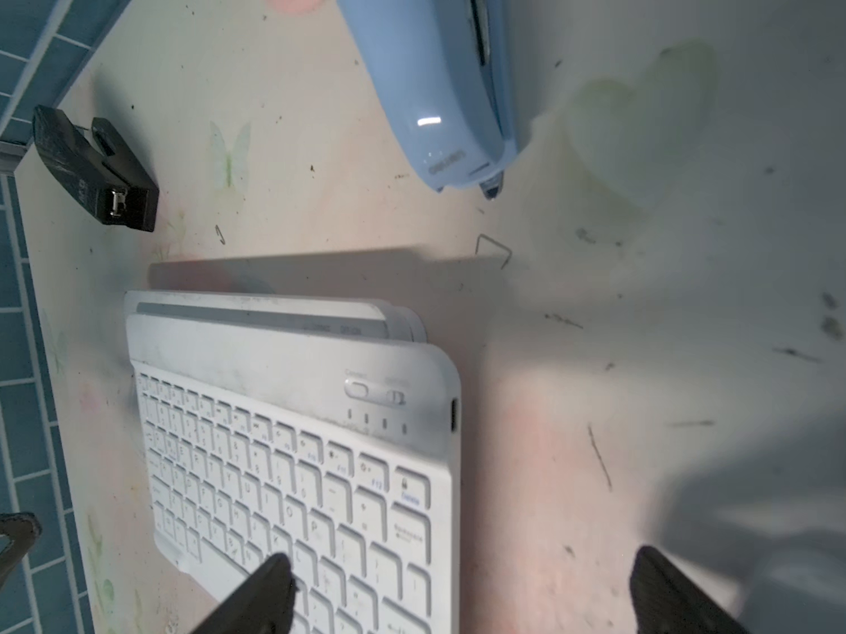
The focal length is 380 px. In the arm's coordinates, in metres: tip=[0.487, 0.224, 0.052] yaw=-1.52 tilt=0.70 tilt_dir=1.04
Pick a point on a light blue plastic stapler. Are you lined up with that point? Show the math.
Light blue plastic stapler: at (431, 45)
Where the gripper would land if lowered straight down: (518, 504)
Offset right in the picture ≈ -0.007 m
Offset up in the picture ≈ 0.116 m
Picture right, in the arm's axes = (cos(yaw), sin(yaw)) = (cos(-1.52), sin(-1.52)) = (0.051, -0.999)
Picture up, in the arm's axes = (-sin(yaw), cos(yaw)) = (0.999, 0.051)
Move = offset right × picture right + offset up × picture up = -0.007 × (0.051, -0.999) + 0.116 × (0.999, 0.051) = (0.116, 0.013) m
New position = tip + move = (0.487, 0.224) + (0.116, 0.013) = (0.603, 0.237) m
Length of the move = √(0.116² + 0.013²) = 0.117 m
Lined up (within 0.02 m)? 0.117 ≥ 0.02, so no
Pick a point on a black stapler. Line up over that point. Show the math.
Black stapler: at (105, 179)
Where the gripper would land if lowered straight down: (518, 504)
Offset right in the picture ≈ -0.268 m
Offset up in the picture ≈ 0.132 m
Picture right, in the arm's axes = (cos(yaw), sin(yaw)) = (cos(-1.52), sin(-1.52)) = (0.051, -0.999)
Picture up, in the arm's axes = (-sin(yaw), cos(yaw)) = (0.999, 0.051)
Move = offset right × picture right + offset up × picture up = -0.268 × (0.051, -0.999) + 0.132 × (0.999, 0.051) = (0.118, 0.274) m
New position = tip + move = (0.487, 0.224) + (0.118, 0.274) = (0.605, 0.498) m
Length of the move = √(0.118² + 0.274²) = 0.298 m
Lined up before moving (within 0.02 m)? 0.298 ≥ 0.02, so no
